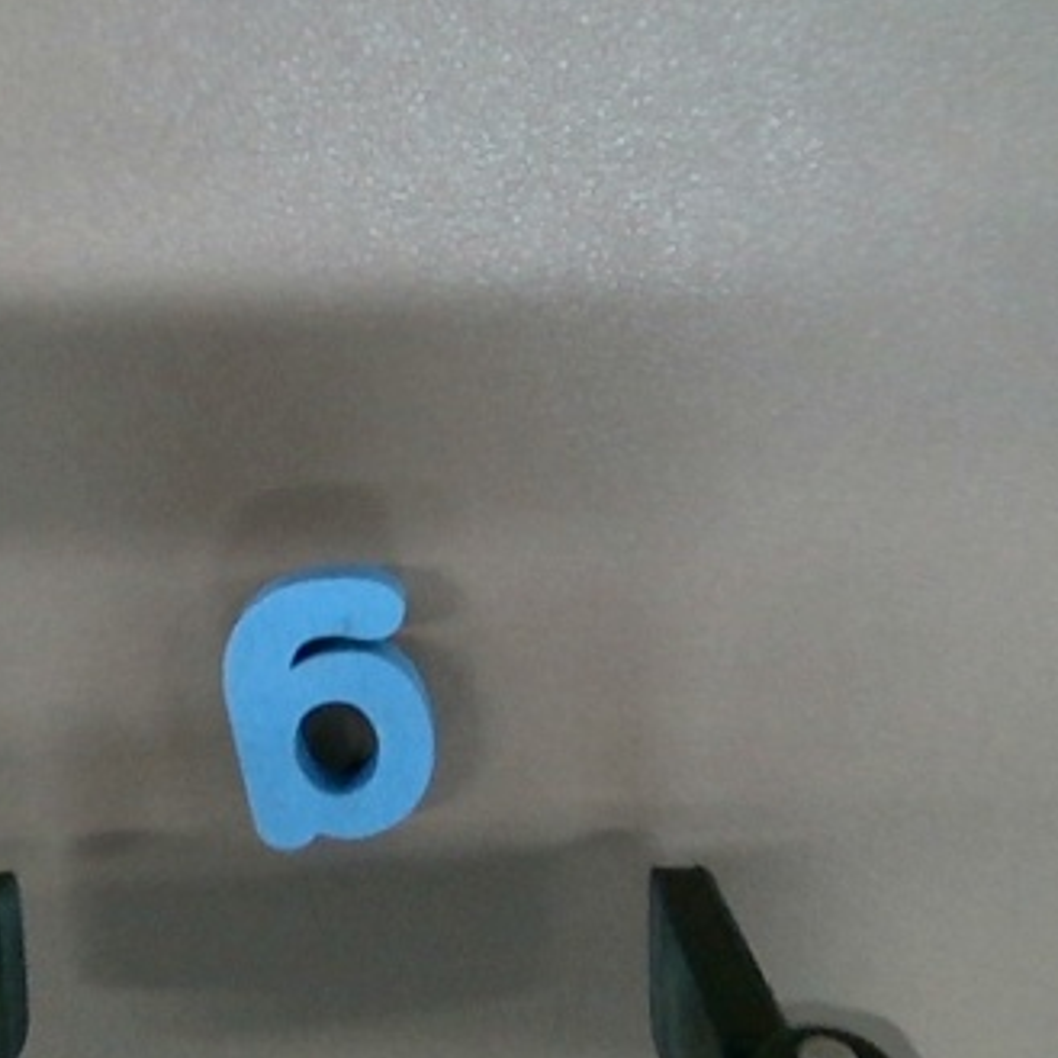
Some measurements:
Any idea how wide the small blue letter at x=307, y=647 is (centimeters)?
Roughly 2.3 cm.
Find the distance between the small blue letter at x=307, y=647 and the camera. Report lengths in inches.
Looks like 5.9 in.
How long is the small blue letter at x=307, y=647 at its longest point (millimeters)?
Roughly 33 mm at its longest.
